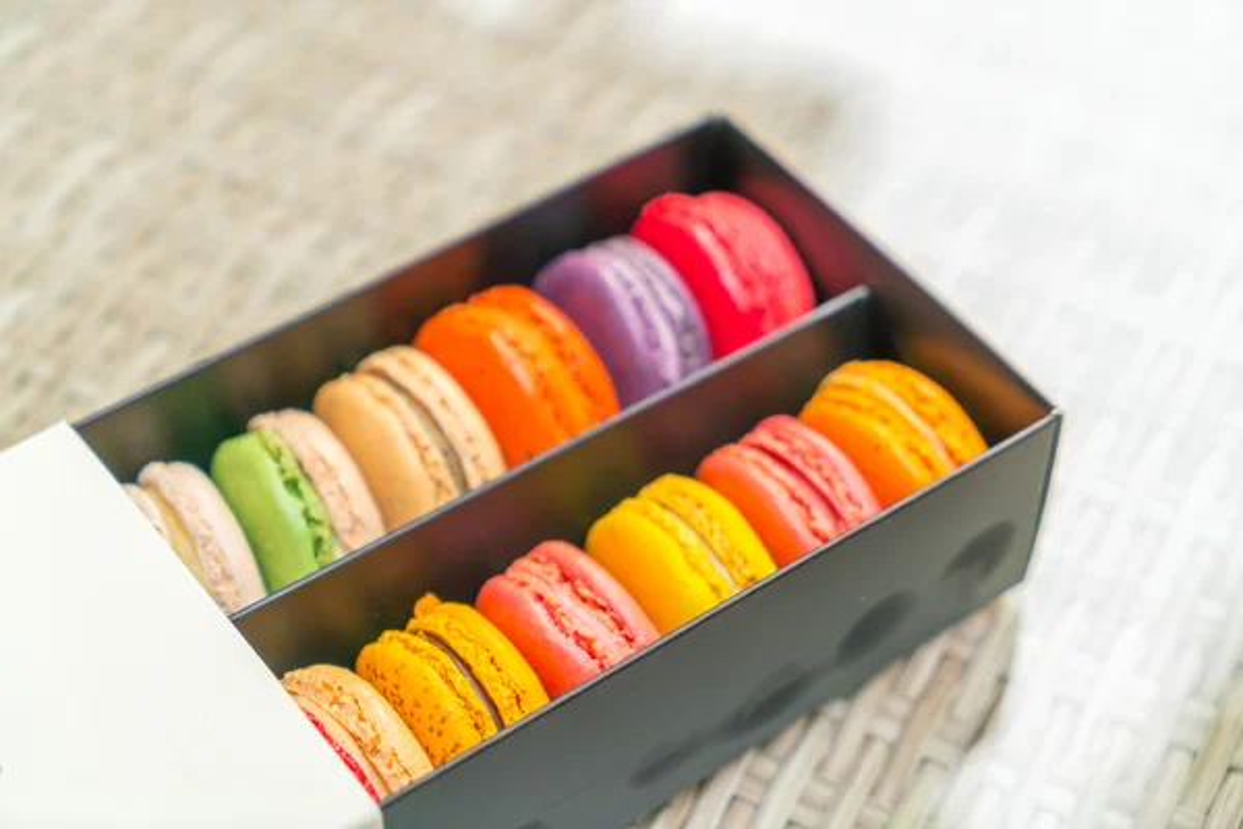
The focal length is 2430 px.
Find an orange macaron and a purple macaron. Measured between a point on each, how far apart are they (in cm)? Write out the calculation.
Orange macaron: at (521, 369), depth ≈ 54.8 cm
Purple macaron: at (630, 313), depth ≈ 56.3 cm
Gap across the image ≈ 2.8 cm
Depth gap = 56.3 − 54.8 = 1.5 cm
Distance = √(gap across the image² + depth gap²) = √(2.8² + 1.5²) = 3.2 cm
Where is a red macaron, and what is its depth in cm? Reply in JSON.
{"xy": [730, 264], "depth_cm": 57.4}
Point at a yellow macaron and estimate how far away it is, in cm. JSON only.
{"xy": [678, 550], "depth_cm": 51.4}
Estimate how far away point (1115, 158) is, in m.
0.662
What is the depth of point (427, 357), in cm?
56.0
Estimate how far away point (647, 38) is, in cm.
70.4
